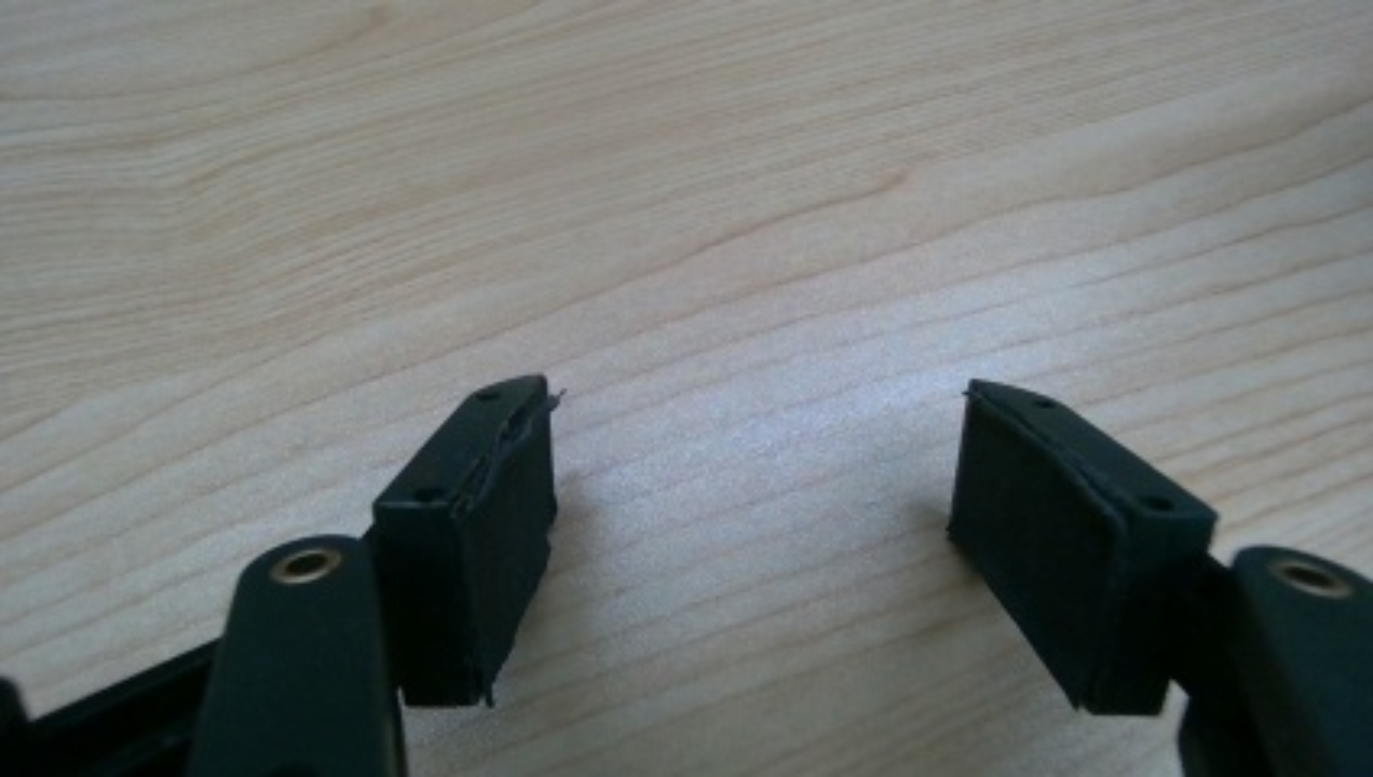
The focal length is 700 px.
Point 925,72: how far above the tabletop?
0.0 centimeters

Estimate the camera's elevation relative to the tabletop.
10.3 centimeters

